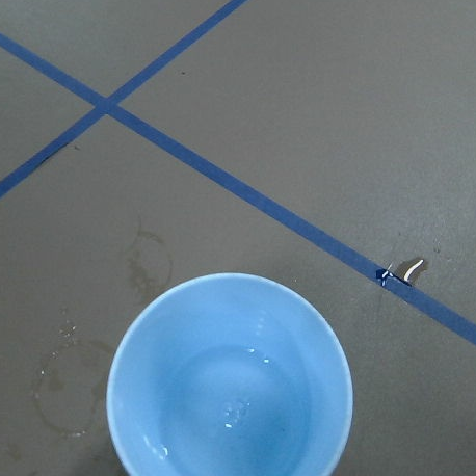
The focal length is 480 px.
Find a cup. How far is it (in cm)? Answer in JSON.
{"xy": [230, 382], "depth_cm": 21.7}
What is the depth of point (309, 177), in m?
0.291
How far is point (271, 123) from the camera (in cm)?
31.3
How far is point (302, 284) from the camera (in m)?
0.256
